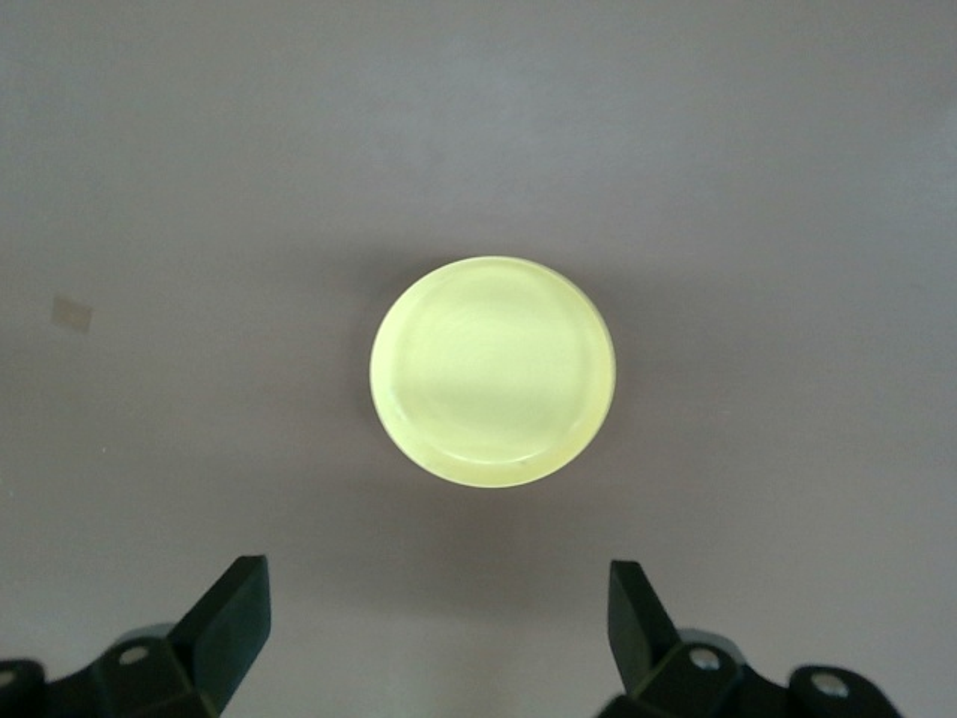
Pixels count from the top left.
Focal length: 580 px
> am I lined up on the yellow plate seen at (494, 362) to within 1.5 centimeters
No.
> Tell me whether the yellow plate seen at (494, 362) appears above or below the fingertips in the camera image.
Above.
